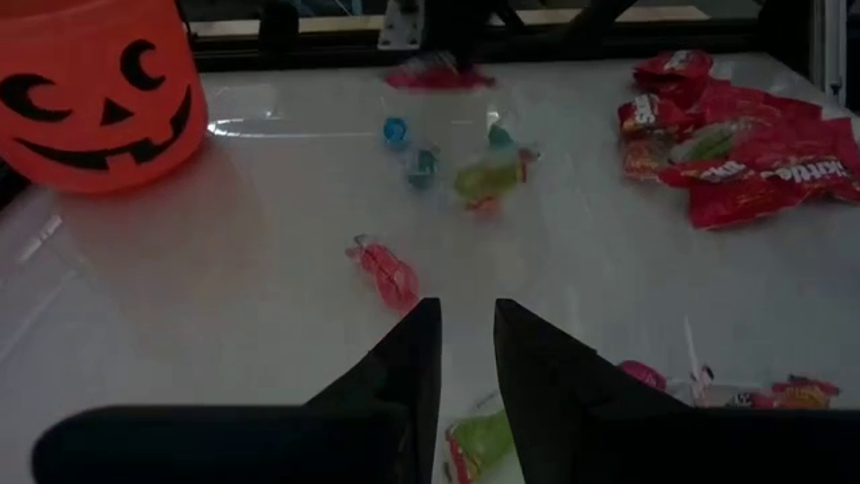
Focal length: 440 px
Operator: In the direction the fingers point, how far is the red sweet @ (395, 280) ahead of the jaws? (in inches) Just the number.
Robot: 5.6
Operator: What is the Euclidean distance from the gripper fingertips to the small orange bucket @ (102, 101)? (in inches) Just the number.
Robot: 12.3
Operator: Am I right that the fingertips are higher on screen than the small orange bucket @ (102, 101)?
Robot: no
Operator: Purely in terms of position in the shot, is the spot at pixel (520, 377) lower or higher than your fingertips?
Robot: lower
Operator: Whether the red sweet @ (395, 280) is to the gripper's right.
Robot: no
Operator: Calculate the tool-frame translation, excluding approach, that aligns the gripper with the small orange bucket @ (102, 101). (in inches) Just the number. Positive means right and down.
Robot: -9.1, -1.9
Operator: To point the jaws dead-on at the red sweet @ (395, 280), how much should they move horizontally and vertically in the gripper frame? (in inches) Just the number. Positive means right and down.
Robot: -1.3, 2.1
